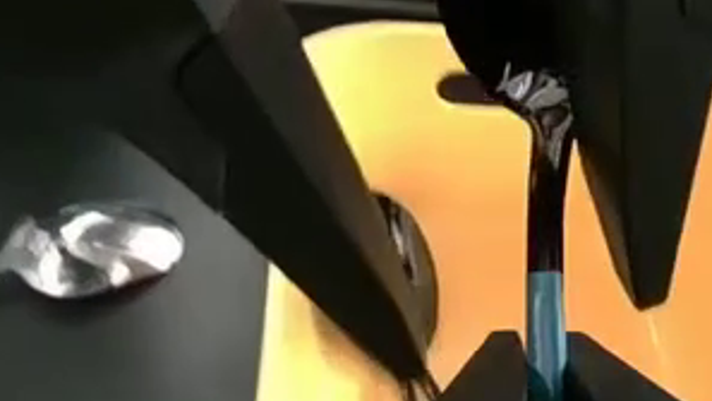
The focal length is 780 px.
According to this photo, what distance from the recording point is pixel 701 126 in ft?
0.27

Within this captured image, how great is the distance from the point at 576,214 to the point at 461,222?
0.04 metres

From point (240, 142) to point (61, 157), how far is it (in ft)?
0.78

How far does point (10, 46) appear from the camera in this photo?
0.07m

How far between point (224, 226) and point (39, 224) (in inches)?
2.31

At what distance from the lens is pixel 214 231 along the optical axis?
0.28 meters

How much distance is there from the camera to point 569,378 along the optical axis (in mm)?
87

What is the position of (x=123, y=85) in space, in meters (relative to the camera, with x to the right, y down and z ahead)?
(-0.020, -0.010, 0.075)

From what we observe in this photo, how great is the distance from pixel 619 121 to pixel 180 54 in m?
0.04

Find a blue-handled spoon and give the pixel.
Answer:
[540, 270]

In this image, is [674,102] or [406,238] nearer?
[674,102]

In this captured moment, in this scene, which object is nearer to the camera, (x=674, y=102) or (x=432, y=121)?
(x=674, y=102)

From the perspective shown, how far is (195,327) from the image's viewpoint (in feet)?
0.83

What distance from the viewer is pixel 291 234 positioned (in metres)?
0.09

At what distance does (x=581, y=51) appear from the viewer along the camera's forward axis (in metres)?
0.09

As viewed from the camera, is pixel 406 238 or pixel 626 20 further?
pixel 406 238

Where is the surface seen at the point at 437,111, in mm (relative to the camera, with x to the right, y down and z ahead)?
(26, -27, 239)

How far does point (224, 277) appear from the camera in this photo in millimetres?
267
